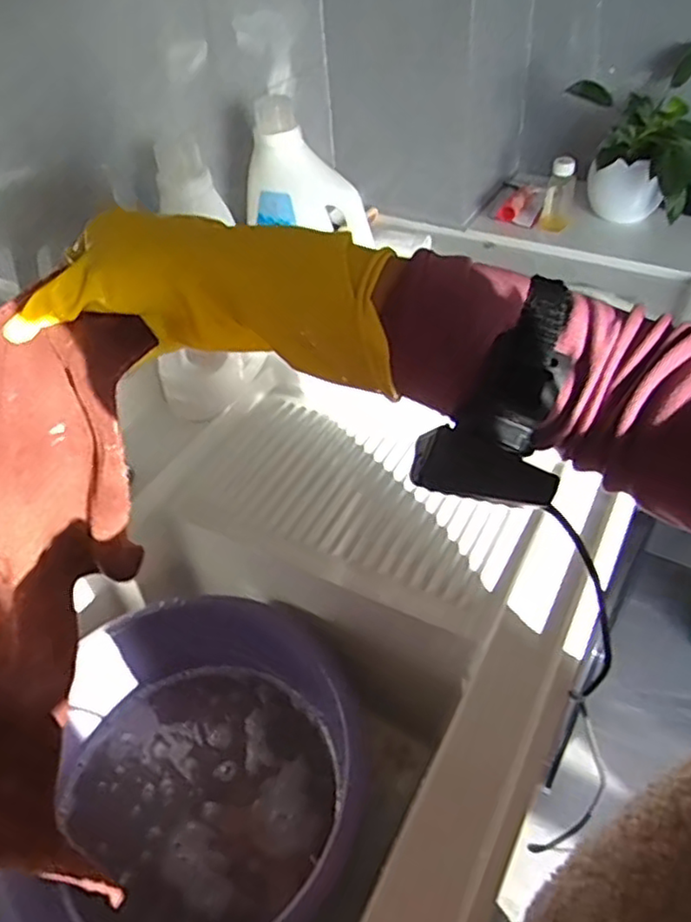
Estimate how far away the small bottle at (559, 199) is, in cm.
108.0
